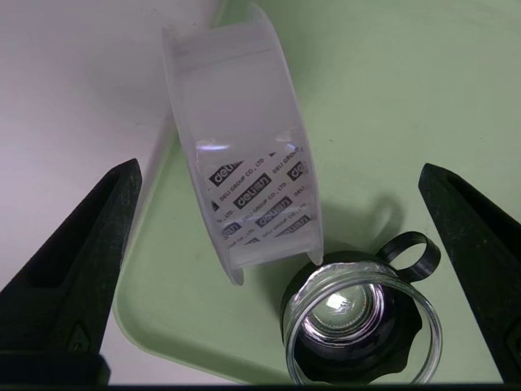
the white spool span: 82 millimetres.
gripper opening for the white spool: 36 millimetres.
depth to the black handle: 186 millimetres.
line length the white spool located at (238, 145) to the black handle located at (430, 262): 130 millimetres.
